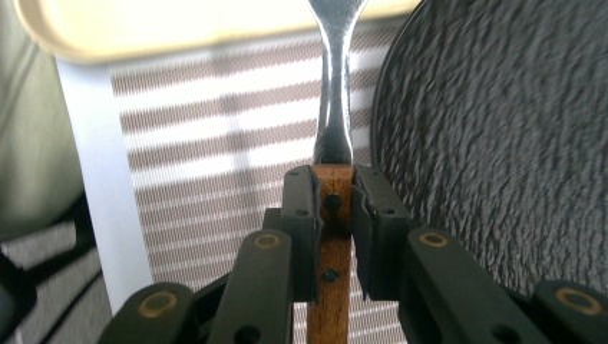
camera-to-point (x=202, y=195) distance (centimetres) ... 18.7
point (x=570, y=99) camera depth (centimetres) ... 18.5
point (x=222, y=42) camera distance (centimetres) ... 18.2
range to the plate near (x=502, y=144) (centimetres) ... 18.5
